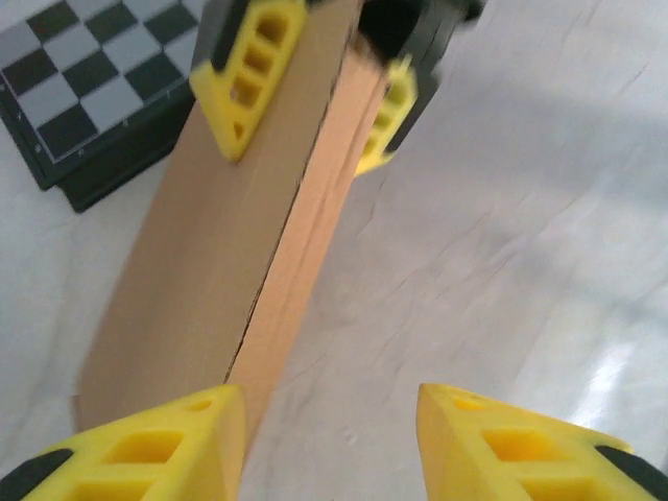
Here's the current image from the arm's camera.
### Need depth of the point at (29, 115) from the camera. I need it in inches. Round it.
13 inches

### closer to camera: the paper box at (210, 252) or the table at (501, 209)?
the paper box

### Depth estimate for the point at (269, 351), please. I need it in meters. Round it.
0.14 meters

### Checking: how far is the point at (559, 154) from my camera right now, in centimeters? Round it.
32 centimeters

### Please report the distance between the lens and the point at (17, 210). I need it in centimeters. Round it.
34 centimeters

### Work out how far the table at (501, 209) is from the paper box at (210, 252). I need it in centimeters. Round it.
23 centimeters

